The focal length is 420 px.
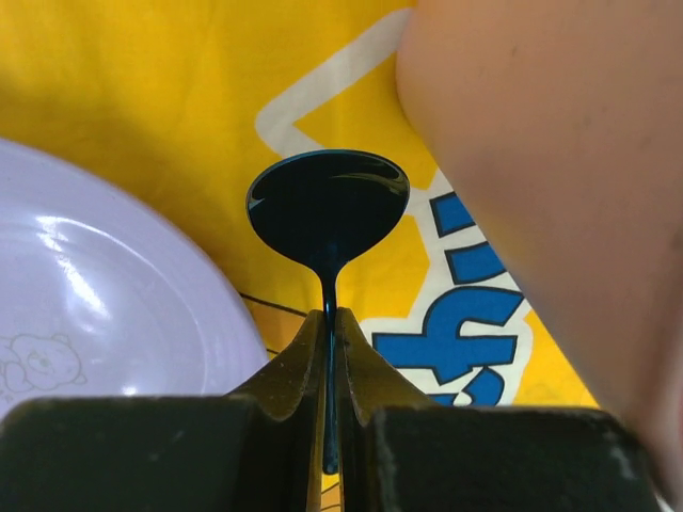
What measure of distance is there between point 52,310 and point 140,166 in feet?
0.230

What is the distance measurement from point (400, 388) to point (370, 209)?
0.059 meters

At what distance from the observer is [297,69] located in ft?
0.427

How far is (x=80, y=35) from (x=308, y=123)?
0.070 metres

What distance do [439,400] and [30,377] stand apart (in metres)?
0.183

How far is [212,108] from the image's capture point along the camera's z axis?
13.3 centimetres

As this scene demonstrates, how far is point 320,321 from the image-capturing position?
12.8 centimetres

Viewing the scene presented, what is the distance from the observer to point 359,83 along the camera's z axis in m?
0.134

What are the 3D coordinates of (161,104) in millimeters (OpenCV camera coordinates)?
(-56, -49, 130)

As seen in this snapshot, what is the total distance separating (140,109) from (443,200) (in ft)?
0.355

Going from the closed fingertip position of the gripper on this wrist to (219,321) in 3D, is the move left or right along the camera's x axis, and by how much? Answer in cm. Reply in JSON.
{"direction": "left", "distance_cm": 4.5}

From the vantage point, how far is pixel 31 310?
0.518 feet

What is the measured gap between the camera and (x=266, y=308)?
0.561 feet

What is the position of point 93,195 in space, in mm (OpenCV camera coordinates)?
(-75, -19, 125)

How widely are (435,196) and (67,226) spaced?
131mm

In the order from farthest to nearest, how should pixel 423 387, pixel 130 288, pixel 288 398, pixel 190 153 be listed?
1. pixel 423 387
2. pixel 130 288
3. pixel 190 153
4. pixel 288 398

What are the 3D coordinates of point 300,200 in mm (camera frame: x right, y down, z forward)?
(-12, -17, 122)

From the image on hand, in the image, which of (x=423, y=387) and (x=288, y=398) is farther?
(x=423, y=387)

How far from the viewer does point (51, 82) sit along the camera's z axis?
0.123m

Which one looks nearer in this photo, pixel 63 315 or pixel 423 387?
pixel 63 315

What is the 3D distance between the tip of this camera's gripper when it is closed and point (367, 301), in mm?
31

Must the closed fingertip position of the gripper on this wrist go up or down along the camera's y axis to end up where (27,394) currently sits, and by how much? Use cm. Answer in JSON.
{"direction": "down", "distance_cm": 3.7}

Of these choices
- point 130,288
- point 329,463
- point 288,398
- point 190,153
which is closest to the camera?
point 288,398

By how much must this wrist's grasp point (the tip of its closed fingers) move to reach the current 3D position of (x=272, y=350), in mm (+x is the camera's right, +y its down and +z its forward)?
(-26, 19, 33)

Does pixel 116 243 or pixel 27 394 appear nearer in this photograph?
pixel 116 243

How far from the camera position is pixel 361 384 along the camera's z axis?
0.271 ft

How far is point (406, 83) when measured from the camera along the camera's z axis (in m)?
0.124
